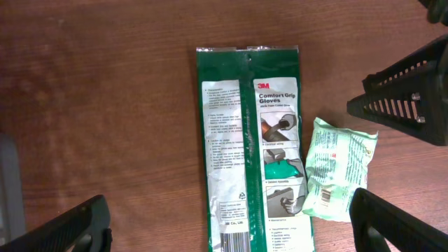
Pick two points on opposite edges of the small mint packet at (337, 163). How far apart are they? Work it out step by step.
Physical size ≈ 11.6 cm
Edge pixels: (325, 219), (346, 128)
Size in the image = √((346 - 325)² + (219 - 128)²) = 93 px
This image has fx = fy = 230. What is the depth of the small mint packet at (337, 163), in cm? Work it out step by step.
Depth = focal length × physical size / size in the image = 230 × 11.6 / 93 = 28.7 cm
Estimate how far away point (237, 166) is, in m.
0.29
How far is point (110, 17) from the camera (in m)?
0.32
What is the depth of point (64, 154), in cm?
30.2
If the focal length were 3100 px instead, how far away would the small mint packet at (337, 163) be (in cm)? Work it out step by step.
Depth = focal length × physical size / size in the image = 3100 × 11.6 / 93 = 386.7 cm
